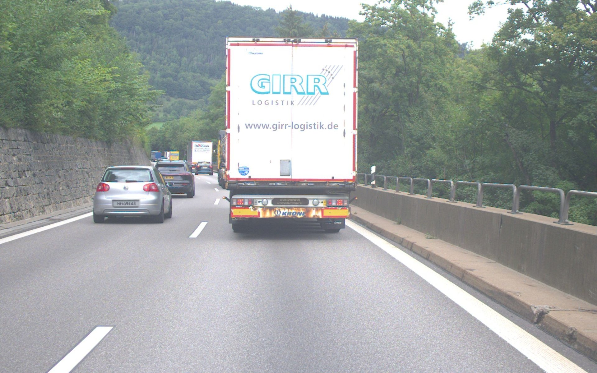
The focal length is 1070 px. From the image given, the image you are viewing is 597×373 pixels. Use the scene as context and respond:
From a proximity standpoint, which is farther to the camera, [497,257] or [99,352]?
[497,257]

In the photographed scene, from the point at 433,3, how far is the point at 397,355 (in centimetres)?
4726

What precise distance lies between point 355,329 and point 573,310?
2.10 meters

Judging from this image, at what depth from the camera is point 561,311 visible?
10.1 m

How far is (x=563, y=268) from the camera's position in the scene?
12.1 meters

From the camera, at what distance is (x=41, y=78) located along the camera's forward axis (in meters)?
29.7

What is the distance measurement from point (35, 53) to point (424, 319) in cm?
2107

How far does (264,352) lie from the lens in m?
8.58

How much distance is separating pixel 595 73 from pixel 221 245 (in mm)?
20073

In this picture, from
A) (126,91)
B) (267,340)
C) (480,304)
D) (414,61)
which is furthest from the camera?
(414,61)

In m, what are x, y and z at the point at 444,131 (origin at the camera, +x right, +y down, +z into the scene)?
(6.39, -2.22, 46.01)

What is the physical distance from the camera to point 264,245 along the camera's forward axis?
19525 mm

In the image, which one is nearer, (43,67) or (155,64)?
(43,67)

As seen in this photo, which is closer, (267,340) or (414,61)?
(267,340)

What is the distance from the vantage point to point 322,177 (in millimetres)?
20024

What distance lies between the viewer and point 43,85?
1173 inches

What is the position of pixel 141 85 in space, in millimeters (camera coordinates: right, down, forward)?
(-7781, -4883, 53515)

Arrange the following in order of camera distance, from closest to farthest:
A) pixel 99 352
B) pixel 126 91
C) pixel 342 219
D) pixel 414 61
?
pixel 99 352 < pixel 342 219 < pixel 126 91 < pixel 414 61

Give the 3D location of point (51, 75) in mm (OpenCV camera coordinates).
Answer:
(-6986, -3054, 30417)

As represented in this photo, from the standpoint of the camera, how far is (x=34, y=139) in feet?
97.0

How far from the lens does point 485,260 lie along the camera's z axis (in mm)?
15414

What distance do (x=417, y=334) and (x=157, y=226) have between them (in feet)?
52.5

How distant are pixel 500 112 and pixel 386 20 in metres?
16.8
